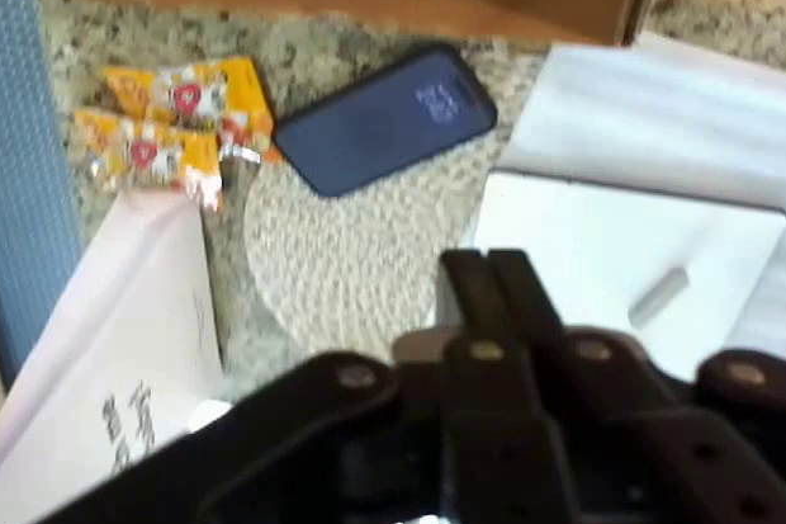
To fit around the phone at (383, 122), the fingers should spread 75 mm.
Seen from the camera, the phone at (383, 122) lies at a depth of 628 mm.
